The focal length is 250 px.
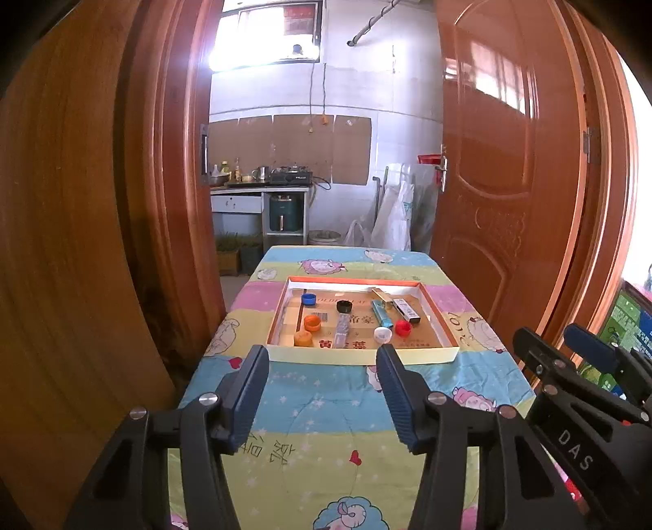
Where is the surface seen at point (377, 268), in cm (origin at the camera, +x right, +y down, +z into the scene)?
(15.0, -4.7, 68.6)

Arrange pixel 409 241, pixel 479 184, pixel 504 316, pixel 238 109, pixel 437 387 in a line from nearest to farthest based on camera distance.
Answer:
1. pixel 437 387
2. pixel 504 316
3. pixel 479 184
4. pixel 409 241
5. pixel 238 109

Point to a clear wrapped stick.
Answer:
[341,332]

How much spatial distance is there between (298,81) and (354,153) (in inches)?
35.78

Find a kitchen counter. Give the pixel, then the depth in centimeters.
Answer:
(261, 191), 170.9 centimeters

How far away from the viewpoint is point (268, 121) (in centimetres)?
191.3

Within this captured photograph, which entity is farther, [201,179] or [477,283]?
[477,283]

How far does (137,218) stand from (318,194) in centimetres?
206.7

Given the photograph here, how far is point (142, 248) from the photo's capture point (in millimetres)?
266

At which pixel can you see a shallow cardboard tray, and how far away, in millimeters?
(357, 355), 349 millimeters

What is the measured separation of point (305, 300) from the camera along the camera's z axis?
489 millimetres

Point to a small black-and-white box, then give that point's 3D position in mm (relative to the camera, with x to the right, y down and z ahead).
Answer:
(407, 308), at (167, 46, 479)

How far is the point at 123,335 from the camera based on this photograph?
0.199m

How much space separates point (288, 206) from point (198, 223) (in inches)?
64.61

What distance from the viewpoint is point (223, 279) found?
2001 mm

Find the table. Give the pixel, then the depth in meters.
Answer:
(326, 408), 0.291 meters

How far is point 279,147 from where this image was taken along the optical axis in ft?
6.651

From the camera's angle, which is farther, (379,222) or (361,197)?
(361,197)

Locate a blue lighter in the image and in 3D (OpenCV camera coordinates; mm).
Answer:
(382, 315), at (109, 57, 449)

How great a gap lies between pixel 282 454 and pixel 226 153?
97.57 inches

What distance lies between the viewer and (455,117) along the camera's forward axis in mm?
850

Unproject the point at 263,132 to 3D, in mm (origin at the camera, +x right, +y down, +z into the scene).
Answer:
(-557, -1409, 1962)

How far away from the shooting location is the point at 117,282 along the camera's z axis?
0.630 ft
